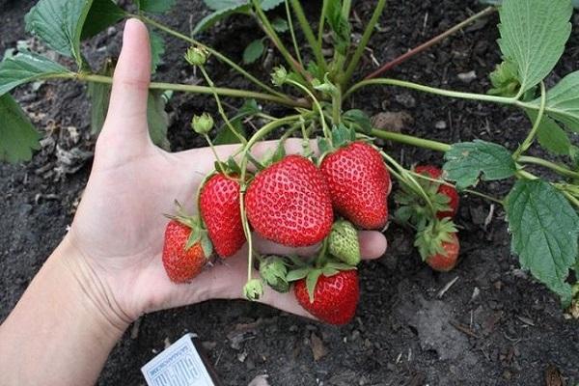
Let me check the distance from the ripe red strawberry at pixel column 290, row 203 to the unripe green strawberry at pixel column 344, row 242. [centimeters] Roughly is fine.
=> roughly 5 centimeters
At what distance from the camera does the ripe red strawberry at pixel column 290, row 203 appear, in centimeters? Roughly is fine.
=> roughly 58 centimeters
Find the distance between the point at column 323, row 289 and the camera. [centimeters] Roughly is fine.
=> roughly 63 centimeters
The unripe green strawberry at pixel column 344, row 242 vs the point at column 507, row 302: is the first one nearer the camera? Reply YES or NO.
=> YES
